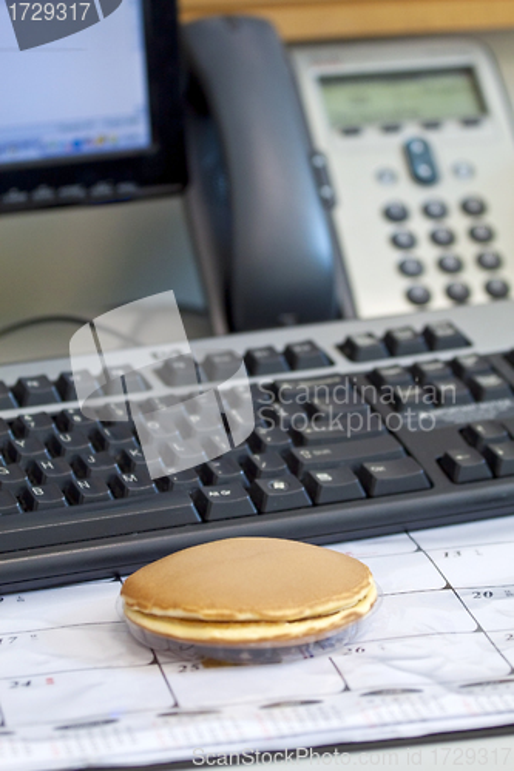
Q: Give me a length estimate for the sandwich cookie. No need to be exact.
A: about 9 centimetres
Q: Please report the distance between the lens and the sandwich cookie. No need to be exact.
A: about 43 centimetres
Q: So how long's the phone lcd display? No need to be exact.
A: about 9 centimetres
